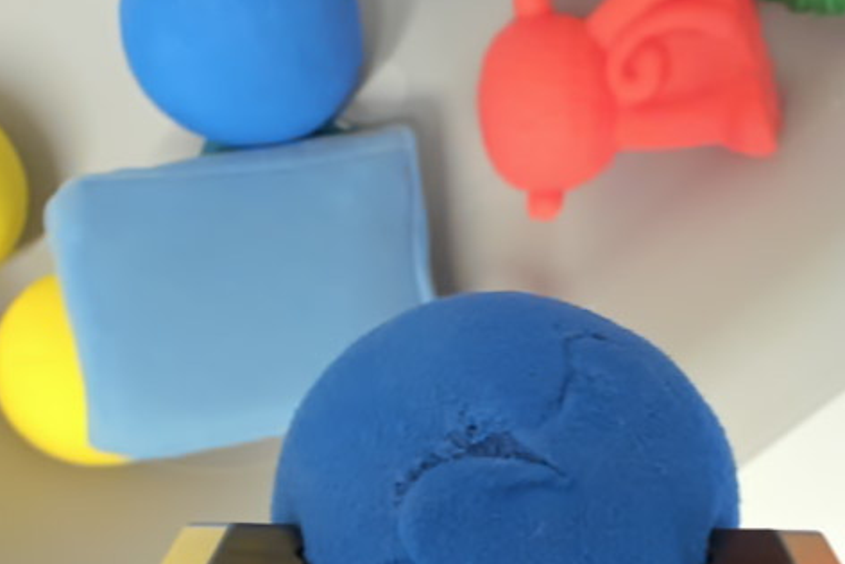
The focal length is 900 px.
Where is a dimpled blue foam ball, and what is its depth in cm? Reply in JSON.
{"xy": [507, 484], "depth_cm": 9.5}
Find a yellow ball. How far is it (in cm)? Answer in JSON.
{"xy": [38, 380], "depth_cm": 25.2}
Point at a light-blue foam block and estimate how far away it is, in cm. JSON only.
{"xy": [221, 274], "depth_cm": 23.5}
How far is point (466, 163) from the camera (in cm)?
28.5
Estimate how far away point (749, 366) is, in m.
0.24
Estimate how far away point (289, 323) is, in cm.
24.0
